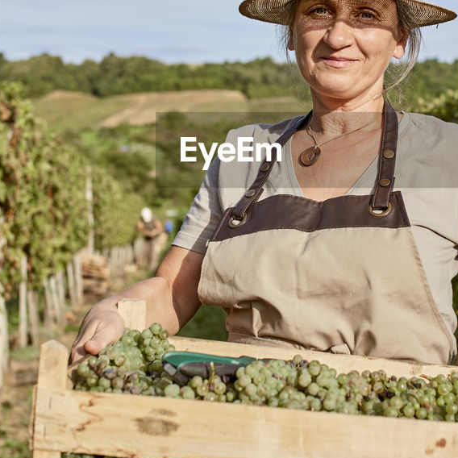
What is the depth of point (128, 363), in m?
1.70
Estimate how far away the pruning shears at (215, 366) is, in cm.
170.0
